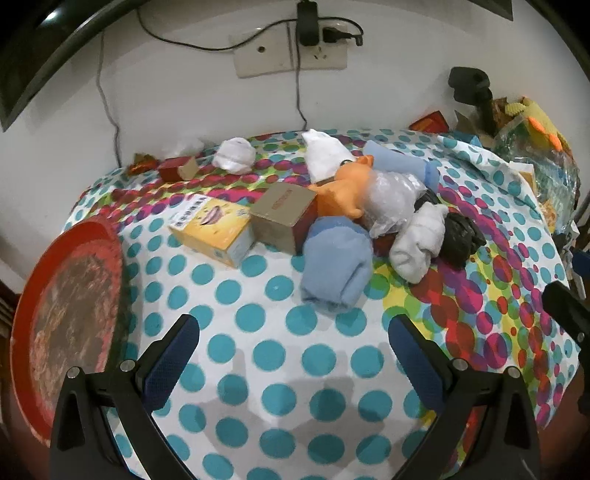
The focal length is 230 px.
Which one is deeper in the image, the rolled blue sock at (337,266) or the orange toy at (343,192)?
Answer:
the orange toy
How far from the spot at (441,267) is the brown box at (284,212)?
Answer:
15.5 cm
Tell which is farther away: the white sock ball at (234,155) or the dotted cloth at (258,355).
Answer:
the white sock ball
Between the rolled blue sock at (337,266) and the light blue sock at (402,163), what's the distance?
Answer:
16.6 cm
